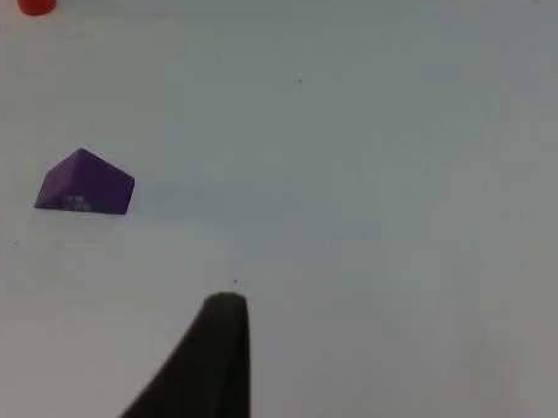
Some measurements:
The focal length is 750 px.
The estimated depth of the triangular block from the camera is 46 cm.
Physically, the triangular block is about 6 cm in length.
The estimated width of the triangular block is 4 cm.
